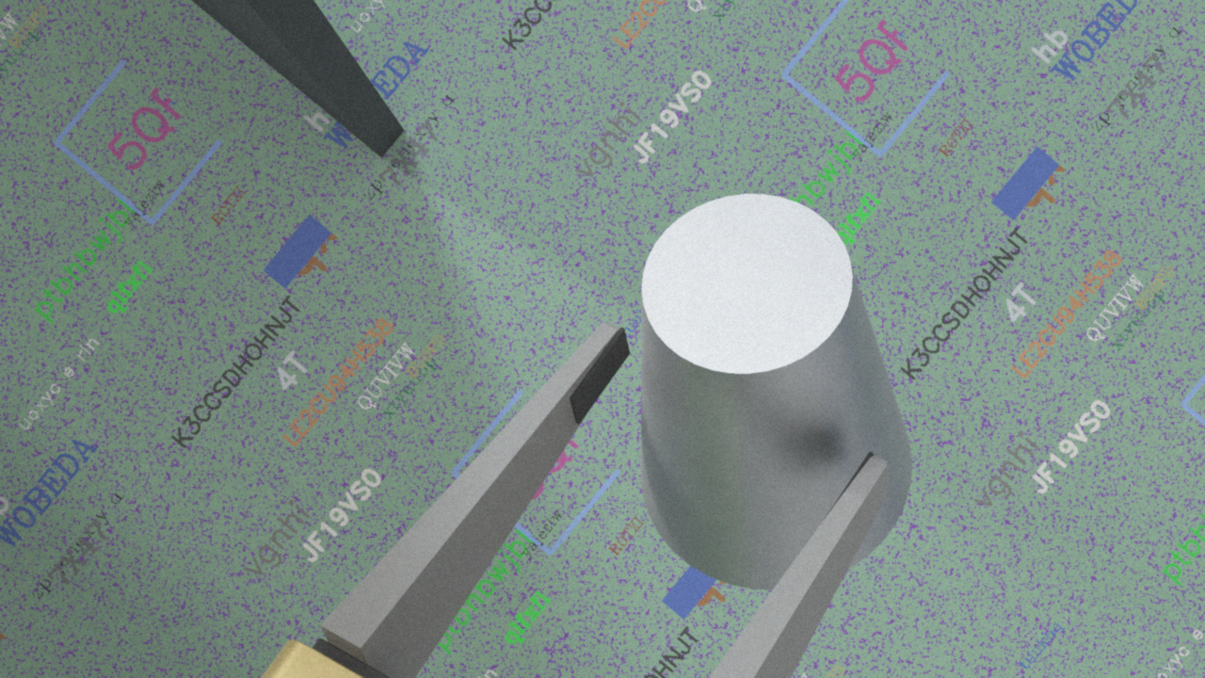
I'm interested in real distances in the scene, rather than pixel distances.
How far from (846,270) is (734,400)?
4.2 centimetres

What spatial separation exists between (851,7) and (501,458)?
95.7 cm

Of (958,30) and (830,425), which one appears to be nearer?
(830,425)

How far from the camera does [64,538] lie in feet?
5.546

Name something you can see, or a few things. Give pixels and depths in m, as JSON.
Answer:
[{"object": "cup", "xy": [759, 389], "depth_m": 0.749}]

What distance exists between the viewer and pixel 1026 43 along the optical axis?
169.7 cm

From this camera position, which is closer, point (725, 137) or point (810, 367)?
point (810, 367)

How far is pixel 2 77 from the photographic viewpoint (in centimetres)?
169.7

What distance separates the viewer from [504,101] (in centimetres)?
169.6

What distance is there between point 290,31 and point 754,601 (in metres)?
0.617

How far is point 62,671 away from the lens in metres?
1.689

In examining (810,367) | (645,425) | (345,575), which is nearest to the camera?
(810,367)

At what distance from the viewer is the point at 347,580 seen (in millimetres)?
1690

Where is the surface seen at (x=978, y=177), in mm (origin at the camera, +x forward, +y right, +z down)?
(1695, 208, -89)

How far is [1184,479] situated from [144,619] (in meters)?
0.579

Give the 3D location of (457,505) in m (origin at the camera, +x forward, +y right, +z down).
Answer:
(0.772, -0.036, 0.042)

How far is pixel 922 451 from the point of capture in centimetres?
169.1

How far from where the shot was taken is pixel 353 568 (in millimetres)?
1690
